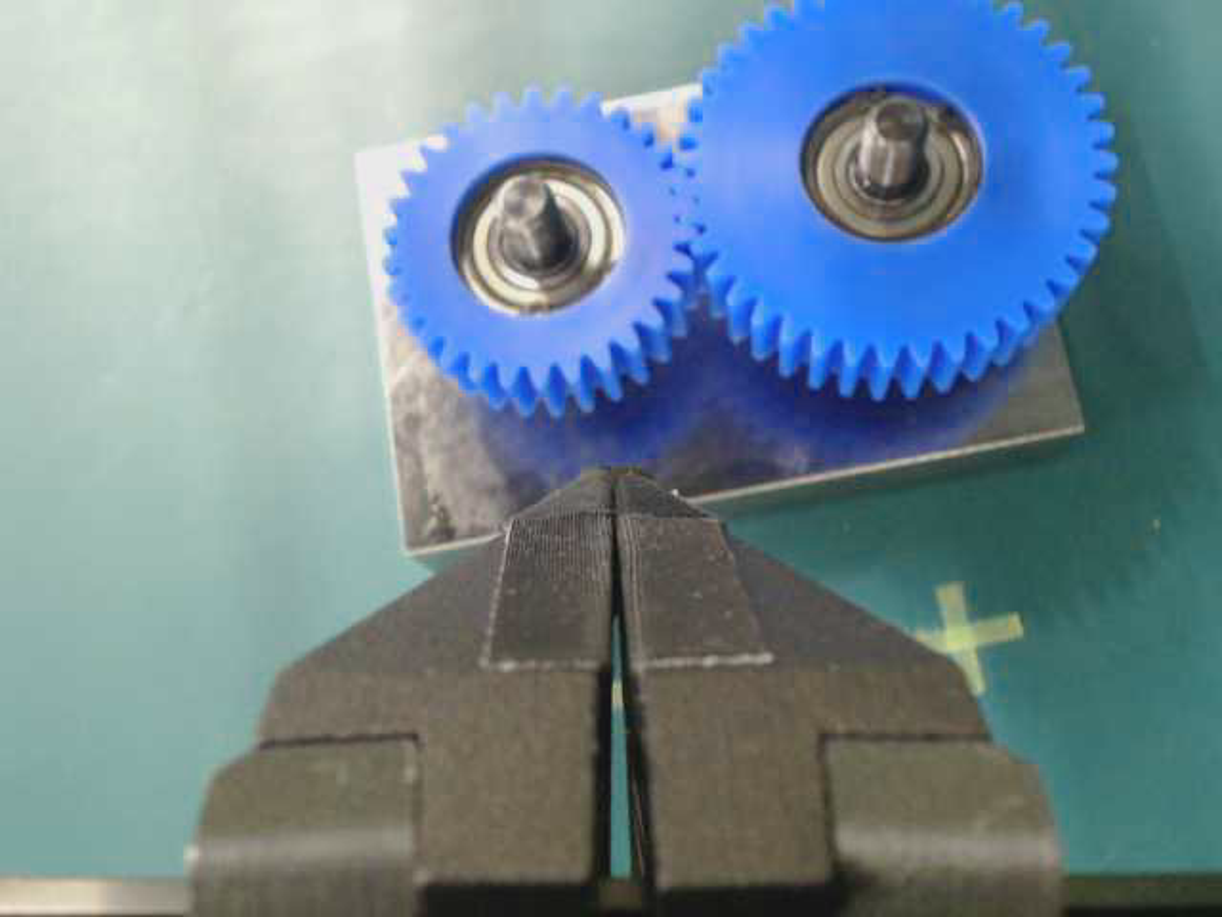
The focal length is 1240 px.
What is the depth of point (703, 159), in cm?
24.0
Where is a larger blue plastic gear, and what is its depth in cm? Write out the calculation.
Pixel: (846, 306)
Endpoints: (695, 199), (1114, 199)
Size in pixels = 1114 - 695 = 419 px
Physical size: about 7.7 cm
Depth = focal length * physical size / size in pixels = 1240 * 7.7 / 419 = 22.8 cm
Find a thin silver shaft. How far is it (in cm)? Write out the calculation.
Pixel: (537, 239)
Endpoints: (508, 180), (549, 268)
Size in pixels = sqrt((549 - 508)^2 + (268 - 180)^2) = 97 px
Physical size: about 1.9 cm
Depth = focal length * physical size / size in pixels = 1240 * 1.9 / 97 = 24.3 cm
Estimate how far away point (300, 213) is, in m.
0.321
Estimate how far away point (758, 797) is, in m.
0.081
